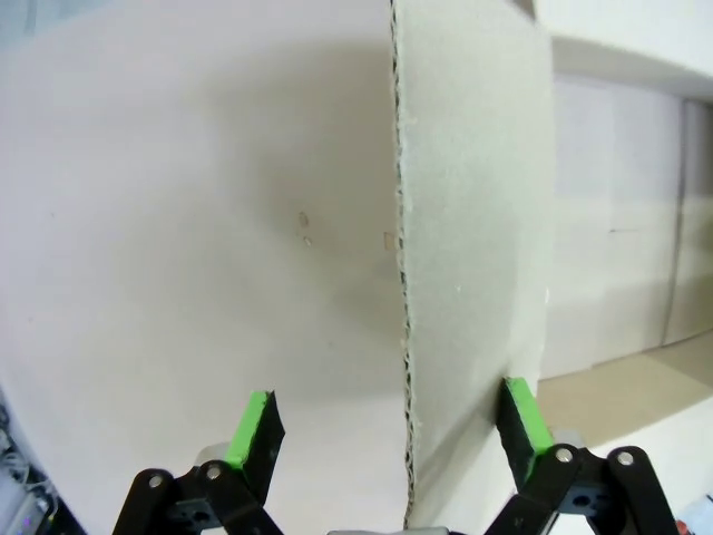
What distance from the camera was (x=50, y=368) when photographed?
271 mm

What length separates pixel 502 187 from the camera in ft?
0.365

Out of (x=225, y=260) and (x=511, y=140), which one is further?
(x=225, y=260)

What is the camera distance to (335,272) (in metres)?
0.271

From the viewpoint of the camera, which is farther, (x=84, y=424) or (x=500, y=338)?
(x=84, y=424)

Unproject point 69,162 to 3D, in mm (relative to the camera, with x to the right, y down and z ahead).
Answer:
(-202, -78, 227)

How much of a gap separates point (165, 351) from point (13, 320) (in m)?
0.152

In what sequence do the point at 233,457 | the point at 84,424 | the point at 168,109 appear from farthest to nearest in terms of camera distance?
1. the point at 84,424
2. the point at 168,109
3. the point at 233,457

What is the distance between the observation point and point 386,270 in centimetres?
27.4

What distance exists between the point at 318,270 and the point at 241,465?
179 millimetres

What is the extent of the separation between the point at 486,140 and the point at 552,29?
10.2 cm

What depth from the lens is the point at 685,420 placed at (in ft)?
0.764

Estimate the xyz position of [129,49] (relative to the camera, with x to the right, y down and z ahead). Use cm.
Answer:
(-15.1, -14.9, 21.1)

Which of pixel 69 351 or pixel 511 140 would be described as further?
pixel 69 351

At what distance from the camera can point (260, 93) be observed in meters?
0.232

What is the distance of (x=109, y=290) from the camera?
0.845ft

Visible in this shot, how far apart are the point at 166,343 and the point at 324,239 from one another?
0.141m

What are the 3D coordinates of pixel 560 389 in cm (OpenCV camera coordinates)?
(16.8, 9.5, 29.5)

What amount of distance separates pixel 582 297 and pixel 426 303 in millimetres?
258

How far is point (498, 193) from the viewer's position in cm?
11.0

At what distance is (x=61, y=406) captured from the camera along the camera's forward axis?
282 millimetres

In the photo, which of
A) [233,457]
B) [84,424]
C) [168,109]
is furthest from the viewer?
[84,424]
